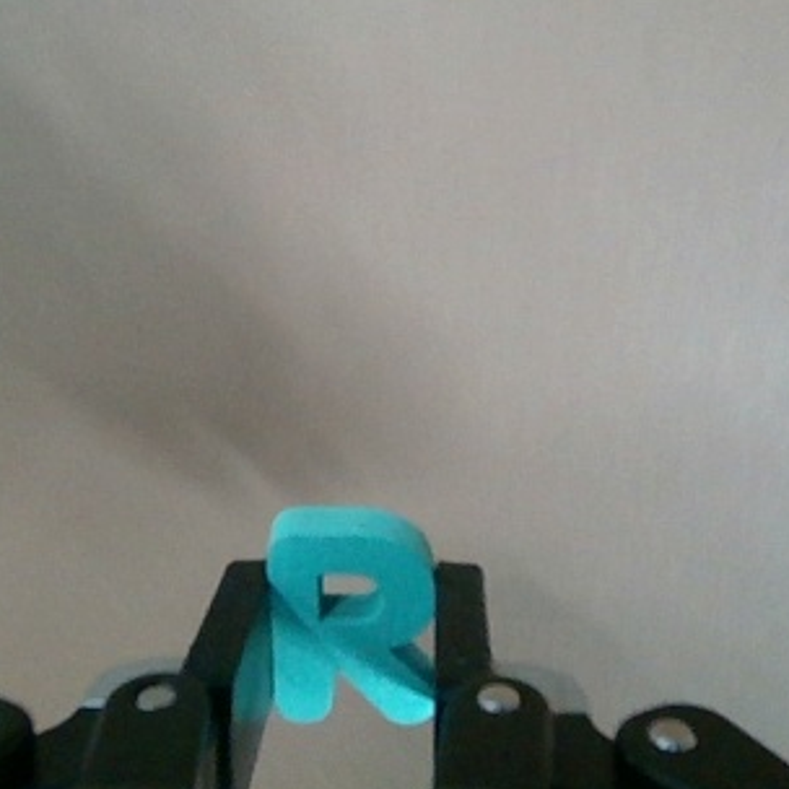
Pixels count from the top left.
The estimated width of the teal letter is 23 mm.
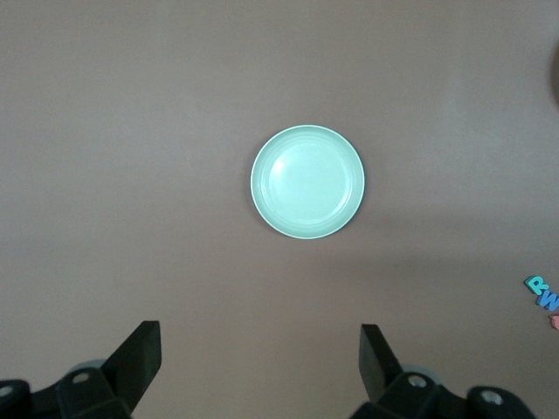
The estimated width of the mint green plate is 198 mm.
